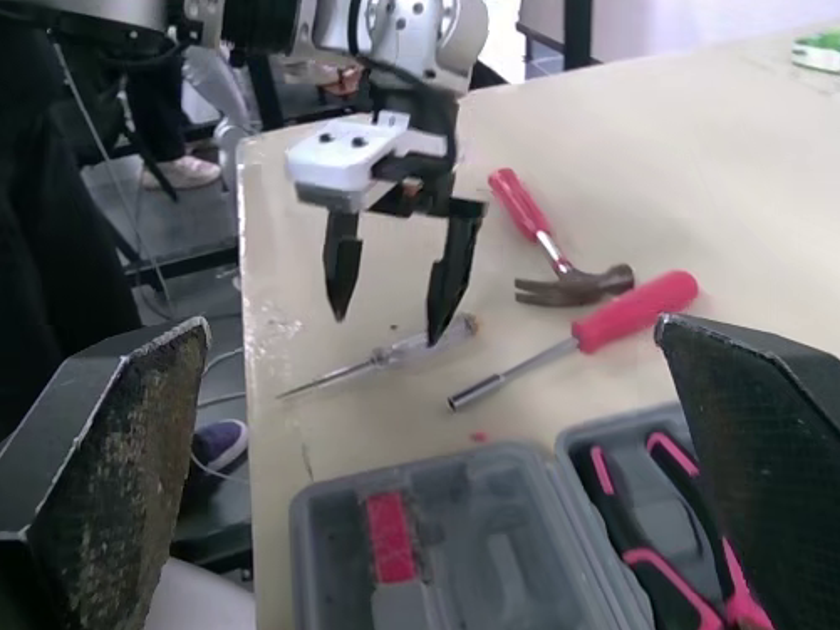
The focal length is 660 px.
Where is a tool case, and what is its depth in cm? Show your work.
Location: (466, 567)
Endpoints: (293, 576), (707, 552)
Size in pixels = sqrt((707 - 293)^2 + (576 - 552)^2) = 415 px
Physical size ≈ 16.8 cm
Distance = focal length * physical size / size in pixels = 660 * 16.8 / 415 = 26.7 cm
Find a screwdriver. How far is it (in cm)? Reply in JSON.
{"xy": [673, 290], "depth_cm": 37.6}
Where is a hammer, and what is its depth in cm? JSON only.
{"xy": [579, 289], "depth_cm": 39.9}
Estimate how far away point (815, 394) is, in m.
0.067
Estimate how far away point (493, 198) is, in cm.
52.8
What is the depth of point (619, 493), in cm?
28.3
